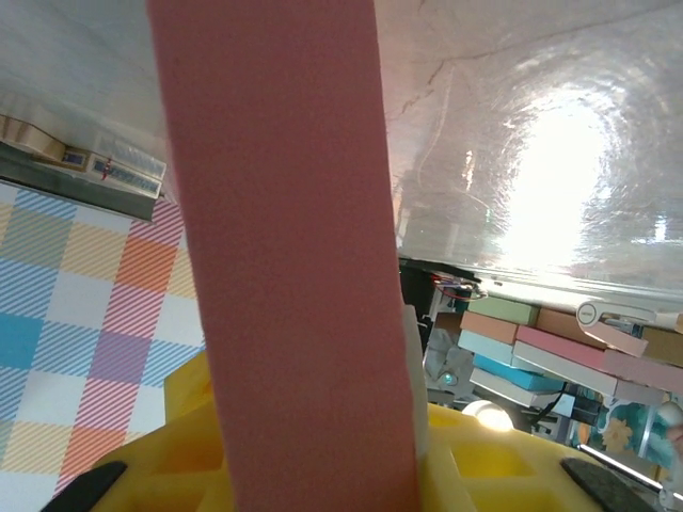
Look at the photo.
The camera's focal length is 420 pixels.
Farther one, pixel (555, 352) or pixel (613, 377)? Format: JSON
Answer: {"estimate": "pixel (555, 352)"}
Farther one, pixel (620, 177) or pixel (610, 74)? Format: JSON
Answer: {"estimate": "pixel (620, 177)"}
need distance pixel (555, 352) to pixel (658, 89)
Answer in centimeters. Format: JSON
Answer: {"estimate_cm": 73.7}
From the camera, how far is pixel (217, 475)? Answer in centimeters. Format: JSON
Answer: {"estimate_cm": 6.1}
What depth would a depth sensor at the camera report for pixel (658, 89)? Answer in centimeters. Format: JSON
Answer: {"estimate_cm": 7.0}
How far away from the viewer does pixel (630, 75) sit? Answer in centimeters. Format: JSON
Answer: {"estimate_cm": 6.8}
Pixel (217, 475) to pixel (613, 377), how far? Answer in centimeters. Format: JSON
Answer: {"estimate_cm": 70.9}
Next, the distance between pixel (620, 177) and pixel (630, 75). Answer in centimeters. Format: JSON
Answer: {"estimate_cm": 5.0}
